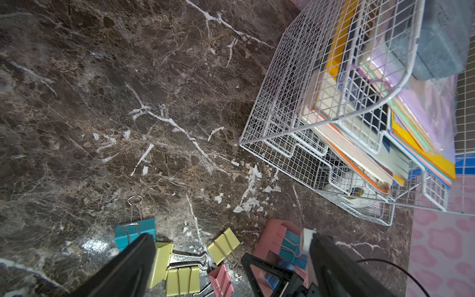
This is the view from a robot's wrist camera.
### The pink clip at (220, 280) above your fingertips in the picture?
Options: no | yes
no

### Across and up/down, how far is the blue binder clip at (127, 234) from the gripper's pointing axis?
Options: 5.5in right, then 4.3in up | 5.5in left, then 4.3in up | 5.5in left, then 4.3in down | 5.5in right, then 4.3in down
5.5in left, then 4.3in down

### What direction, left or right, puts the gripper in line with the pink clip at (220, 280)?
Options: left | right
left

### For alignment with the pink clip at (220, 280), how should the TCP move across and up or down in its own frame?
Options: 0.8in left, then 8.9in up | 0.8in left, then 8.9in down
0.8in left, then 8.9in down

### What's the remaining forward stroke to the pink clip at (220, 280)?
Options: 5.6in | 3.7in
3.7in

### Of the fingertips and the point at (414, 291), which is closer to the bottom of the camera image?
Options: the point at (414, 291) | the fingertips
the point at (414, 291)

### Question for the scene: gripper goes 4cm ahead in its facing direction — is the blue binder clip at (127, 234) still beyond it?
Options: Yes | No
Yes

